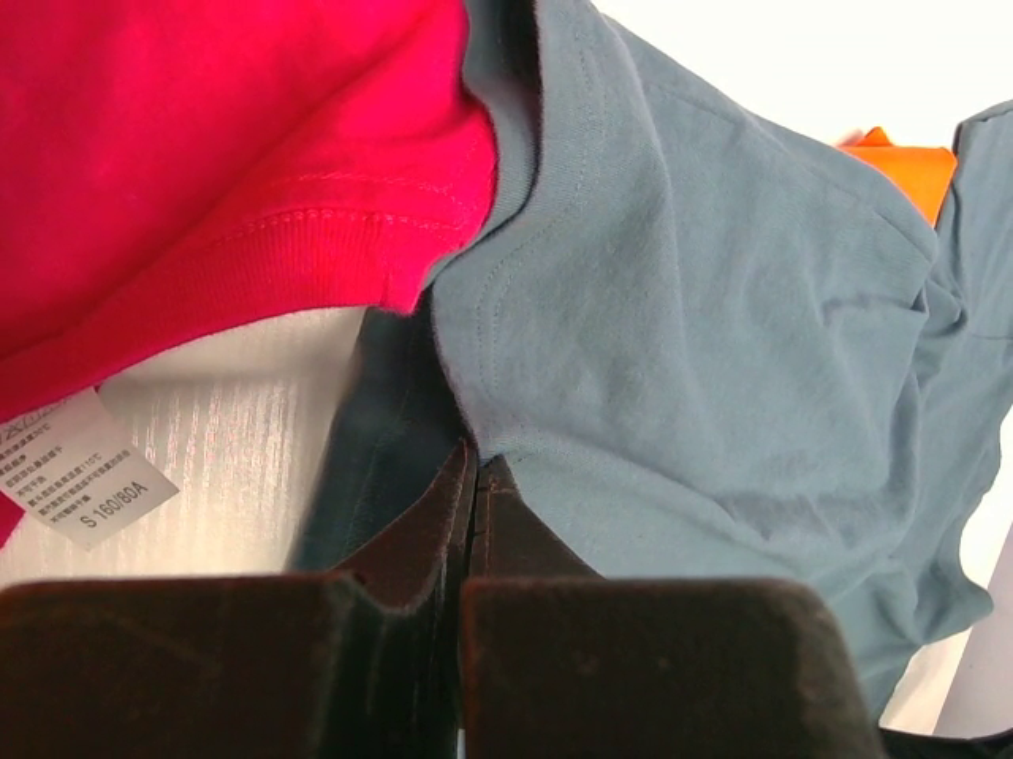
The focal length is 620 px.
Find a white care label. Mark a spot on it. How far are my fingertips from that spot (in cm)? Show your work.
Where the fingertips would meet: at (484, 465), depth ≈ 14.9 cm
White care label: at (79, 468), depth ≈ 12.3 cm
Ahead = object depth - fingertip depth = 12.3 - 14.9 = -2.6 cm
Right of the fingertips ≈ -8.0 cm
Down from the fingertips ≈ -0.2 cm
Total distance = √(ahead² + right² + down²) = √((-2.6)² + (-8.0)² + (-0.2)²) = 8.4 cm
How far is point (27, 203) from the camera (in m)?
0.110
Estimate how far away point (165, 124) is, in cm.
11.9
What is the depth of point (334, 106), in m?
0.128
